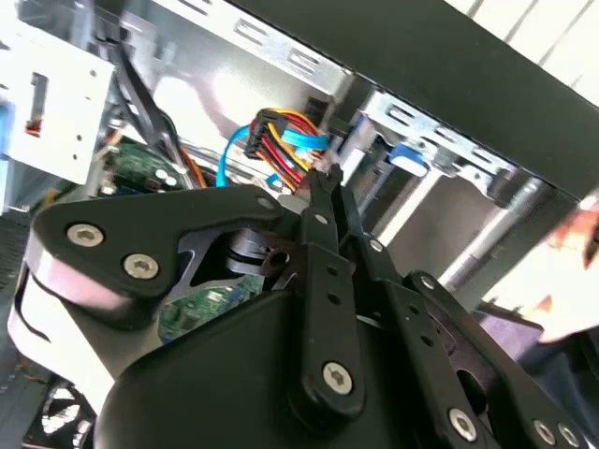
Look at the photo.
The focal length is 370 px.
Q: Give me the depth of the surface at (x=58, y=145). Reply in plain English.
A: Looking through the camera, the surface at (x=58, y=145) is about 16.4 cm away.
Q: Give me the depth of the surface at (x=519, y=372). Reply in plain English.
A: Looking through the camera, the surface at (x=519, y=372) is about 9.4 cm away.
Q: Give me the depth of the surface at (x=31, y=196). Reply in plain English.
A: Looking through the camera, the surface at (x=31, y=196) is about 20.1 cm away.
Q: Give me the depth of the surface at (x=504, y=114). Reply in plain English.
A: Looking through the camera, the surface at (x=504, y=114) is about 15.5 cm away.
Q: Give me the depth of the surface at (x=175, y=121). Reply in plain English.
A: Looking through the camera, the surface at (x=175, y=121) is about 32.3 cm away.
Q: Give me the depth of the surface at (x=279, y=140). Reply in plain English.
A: Looking through the camera, the surface at (x=279, y=140) is about 18.7 cm away.
